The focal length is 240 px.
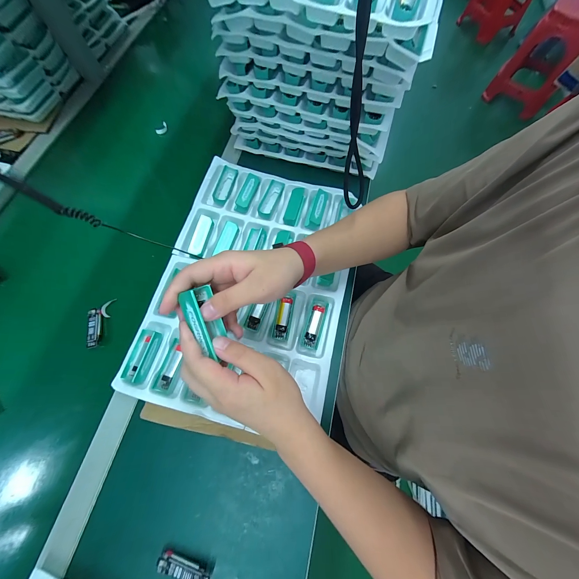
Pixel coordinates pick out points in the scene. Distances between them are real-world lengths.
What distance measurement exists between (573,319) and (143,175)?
1.09 meters

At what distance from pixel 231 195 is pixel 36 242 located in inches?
15.97

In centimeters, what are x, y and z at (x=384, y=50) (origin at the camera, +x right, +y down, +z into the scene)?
(12.8, -32.2, 33.0)

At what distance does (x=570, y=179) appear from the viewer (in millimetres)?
180

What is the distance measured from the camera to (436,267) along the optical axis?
282 mm

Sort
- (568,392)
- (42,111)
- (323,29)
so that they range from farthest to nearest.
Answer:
(42,111) → (323,29) → (568,392)

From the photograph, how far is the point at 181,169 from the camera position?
92.2cm

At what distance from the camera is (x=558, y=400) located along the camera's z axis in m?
0.15

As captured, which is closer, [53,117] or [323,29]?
[323,29]

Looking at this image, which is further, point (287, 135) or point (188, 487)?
point (287, 135)

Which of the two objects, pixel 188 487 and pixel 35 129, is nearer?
pixel 188 487

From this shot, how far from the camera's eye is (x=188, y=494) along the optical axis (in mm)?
339

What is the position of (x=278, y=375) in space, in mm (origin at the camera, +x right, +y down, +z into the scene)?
(-11, 86, 246)

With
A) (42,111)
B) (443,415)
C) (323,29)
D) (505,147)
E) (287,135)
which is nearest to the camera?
(443,415)

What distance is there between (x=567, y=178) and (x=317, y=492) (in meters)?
0.34

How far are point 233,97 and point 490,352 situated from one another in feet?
1.81

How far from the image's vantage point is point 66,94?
2.113 feet

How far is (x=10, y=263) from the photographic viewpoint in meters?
0.48

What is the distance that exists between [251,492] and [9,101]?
94.3 cm

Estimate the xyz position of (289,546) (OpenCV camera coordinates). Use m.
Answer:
(0.000, 0.332, 0.317)

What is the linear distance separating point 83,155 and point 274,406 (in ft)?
3.18

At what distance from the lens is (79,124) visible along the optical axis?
724mm

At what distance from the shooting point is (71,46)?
0.62 metres
